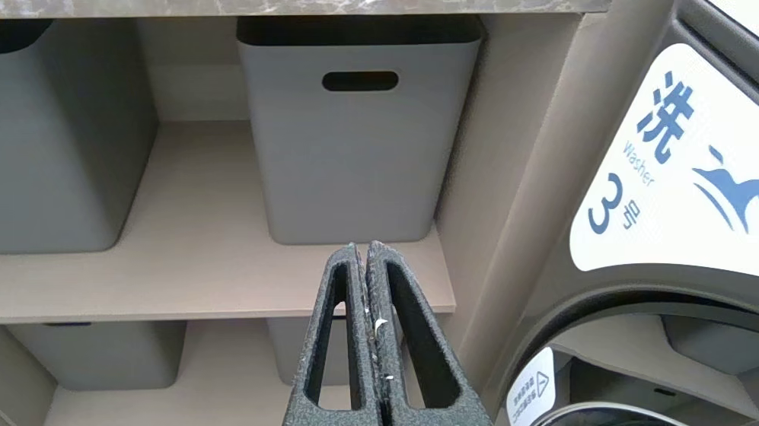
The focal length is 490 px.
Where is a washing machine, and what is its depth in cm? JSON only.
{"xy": [661, 328], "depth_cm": 27.7}
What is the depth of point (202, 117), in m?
0.910
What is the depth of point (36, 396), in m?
0.913
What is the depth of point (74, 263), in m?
0.687
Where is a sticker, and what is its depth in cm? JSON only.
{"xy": [695, 202], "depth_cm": 23.4}
